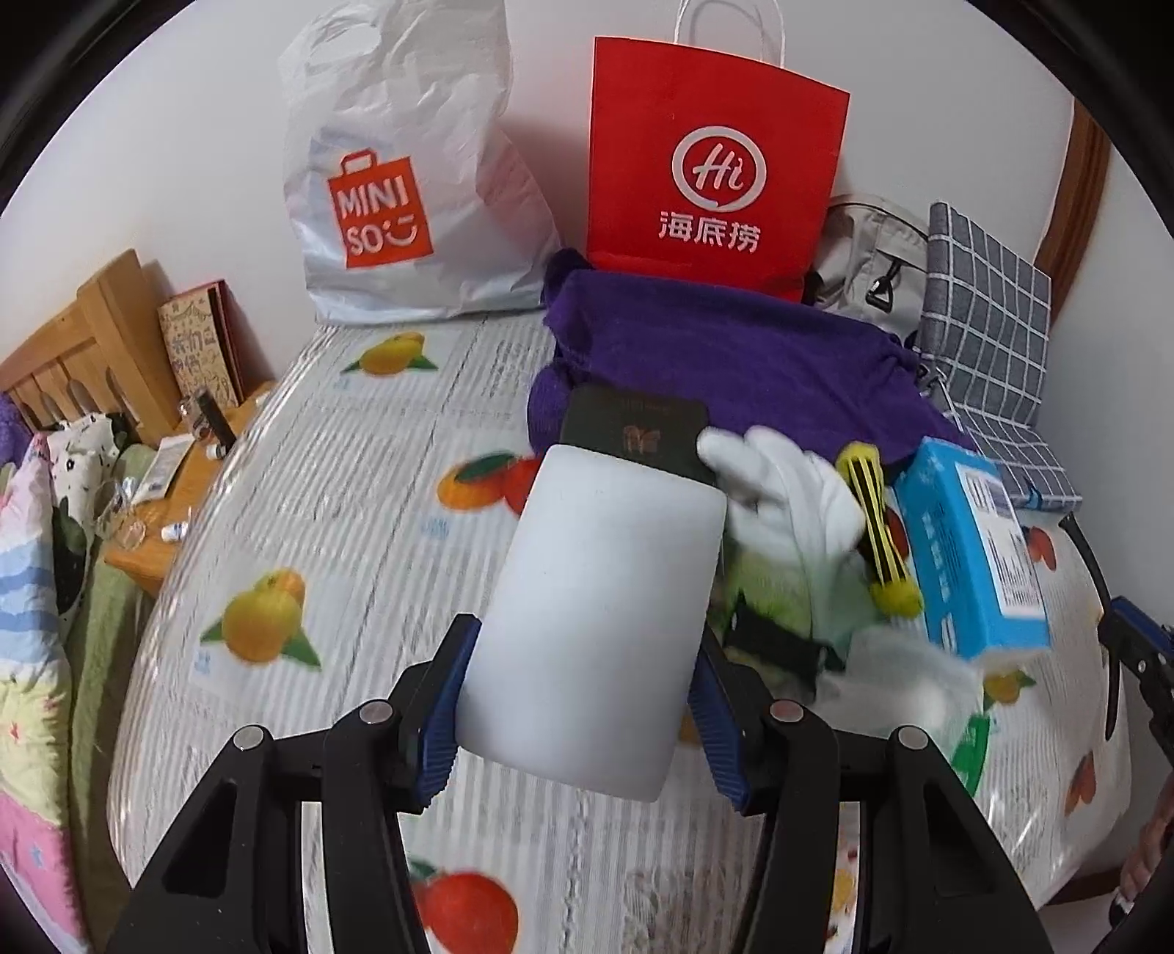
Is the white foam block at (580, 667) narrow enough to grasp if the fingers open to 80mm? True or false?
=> true
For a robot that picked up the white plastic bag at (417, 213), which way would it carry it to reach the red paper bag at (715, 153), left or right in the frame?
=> right
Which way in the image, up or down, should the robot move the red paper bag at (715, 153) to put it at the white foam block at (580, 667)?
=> down
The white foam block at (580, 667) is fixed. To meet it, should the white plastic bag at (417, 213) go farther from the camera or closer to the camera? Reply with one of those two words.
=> closer
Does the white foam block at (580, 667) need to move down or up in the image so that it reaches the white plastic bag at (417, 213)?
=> up
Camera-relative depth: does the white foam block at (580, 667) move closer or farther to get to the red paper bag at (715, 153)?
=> farther
